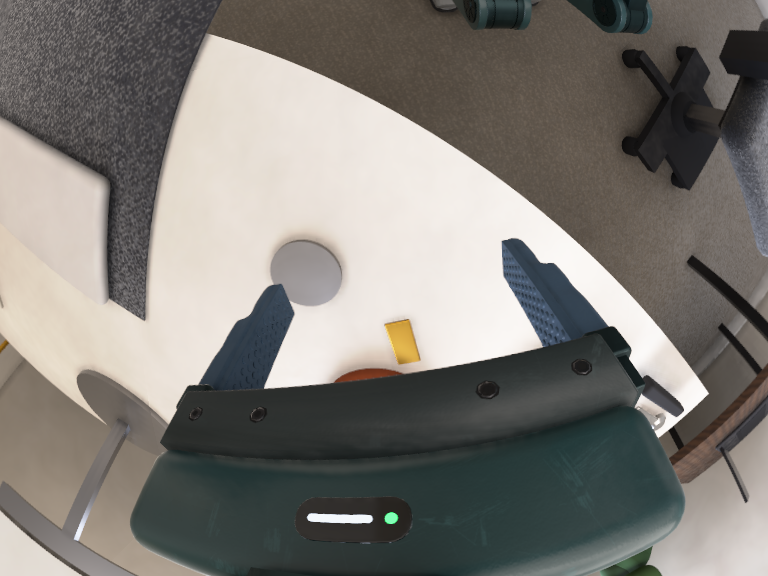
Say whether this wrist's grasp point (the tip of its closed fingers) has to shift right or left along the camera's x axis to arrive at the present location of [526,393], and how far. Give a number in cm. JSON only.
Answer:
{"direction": "right", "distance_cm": 2.4}

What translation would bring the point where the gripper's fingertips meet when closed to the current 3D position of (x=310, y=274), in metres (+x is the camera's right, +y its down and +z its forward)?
(-0.070, -0.008, 0.124)

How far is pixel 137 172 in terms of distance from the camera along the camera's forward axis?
0.221 meters

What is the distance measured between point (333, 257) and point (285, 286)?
5.8 cm

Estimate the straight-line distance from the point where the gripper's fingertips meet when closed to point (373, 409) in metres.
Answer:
0.098

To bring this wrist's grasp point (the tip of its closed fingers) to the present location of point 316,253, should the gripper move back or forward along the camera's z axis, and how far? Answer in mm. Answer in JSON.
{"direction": "forward", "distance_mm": 113}

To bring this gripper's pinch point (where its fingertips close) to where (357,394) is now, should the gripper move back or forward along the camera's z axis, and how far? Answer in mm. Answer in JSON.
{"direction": "back", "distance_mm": 89}

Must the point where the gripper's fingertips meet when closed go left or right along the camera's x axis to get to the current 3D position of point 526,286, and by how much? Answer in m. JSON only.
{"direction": "right", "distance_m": 0.052}

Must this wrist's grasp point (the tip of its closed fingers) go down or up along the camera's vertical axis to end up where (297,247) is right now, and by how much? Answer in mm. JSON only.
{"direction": "up", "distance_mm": 31}

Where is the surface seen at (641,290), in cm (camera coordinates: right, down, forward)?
(122.0, 1.2, 112.7)

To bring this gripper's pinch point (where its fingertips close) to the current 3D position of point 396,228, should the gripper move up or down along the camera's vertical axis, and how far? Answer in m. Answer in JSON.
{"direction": "up", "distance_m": 0.045}

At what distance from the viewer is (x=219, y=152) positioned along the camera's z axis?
0.221 m

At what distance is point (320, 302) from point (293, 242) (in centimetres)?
6.5

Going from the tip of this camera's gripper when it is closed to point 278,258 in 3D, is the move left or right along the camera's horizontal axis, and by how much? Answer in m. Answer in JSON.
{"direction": "left", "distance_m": 0.098}

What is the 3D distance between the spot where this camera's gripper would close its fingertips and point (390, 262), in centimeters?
12.3

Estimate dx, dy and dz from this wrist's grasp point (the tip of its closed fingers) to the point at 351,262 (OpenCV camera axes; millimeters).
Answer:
(-32, -18, 122)

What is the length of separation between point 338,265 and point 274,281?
0.066 meters

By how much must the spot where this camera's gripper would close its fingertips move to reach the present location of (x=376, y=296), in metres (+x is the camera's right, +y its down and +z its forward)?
(-0.011, 0.012, 0.141)

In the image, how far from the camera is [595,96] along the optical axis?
73.5cm

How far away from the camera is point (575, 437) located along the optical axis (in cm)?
4.1
